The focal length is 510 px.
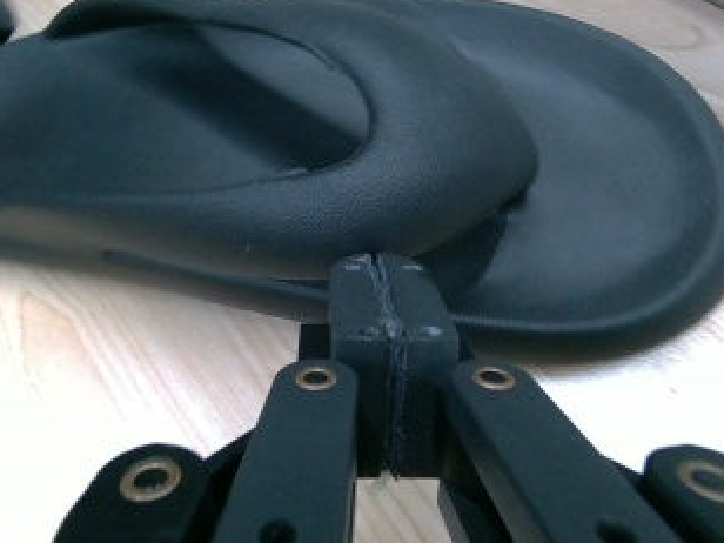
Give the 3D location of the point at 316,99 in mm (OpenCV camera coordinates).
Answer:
(-14, -53, 156)

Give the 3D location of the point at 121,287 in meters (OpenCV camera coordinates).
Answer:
(-0.083, 0.006, 0.171)

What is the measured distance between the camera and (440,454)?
7.9cm

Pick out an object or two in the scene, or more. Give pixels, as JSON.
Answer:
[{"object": "slipper", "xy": [306, 165]}]

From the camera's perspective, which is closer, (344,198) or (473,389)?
(473,389)

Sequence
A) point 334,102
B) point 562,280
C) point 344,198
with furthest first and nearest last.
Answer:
point 334,102, point 562,280, point 344,198

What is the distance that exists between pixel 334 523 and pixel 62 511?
0.140 metres

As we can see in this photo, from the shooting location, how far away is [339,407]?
0.215 feet

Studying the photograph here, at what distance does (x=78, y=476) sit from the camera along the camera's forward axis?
15.0 cm

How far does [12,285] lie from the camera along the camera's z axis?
0.590 feet

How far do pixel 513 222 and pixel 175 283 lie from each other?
0.105 metres

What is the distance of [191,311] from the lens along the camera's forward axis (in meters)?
0.163

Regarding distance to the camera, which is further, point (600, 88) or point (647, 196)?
point (600, 88)

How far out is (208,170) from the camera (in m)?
0.164

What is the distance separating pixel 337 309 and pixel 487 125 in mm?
59

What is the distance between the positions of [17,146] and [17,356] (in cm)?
7.4

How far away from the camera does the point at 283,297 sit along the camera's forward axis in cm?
14.8

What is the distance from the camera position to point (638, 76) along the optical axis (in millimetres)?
144
